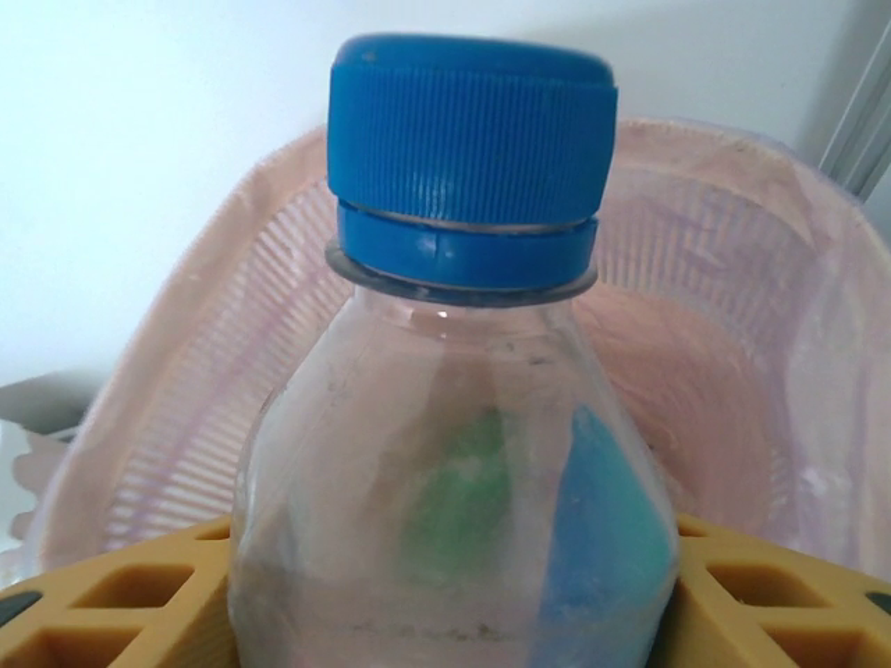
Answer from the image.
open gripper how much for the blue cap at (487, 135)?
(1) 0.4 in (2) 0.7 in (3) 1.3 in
3
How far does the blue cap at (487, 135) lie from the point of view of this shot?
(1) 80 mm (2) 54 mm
2
